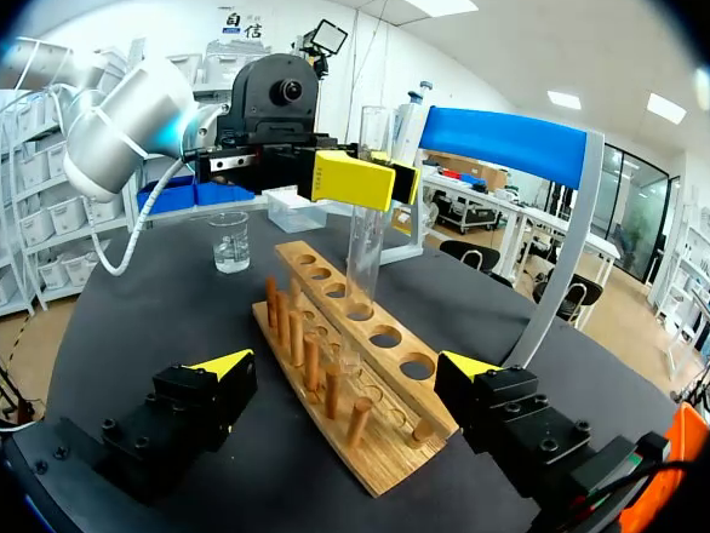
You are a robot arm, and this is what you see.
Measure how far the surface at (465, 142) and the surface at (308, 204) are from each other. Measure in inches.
13.9

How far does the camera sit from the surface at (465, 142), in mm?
262

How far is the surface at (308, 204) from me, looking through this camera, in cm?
52.7

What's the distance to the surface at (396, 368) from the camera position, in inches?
5.4

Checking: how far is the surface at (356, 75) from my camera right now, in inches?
84.5

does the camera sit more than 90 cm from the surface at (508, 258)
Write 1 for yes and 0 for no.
1

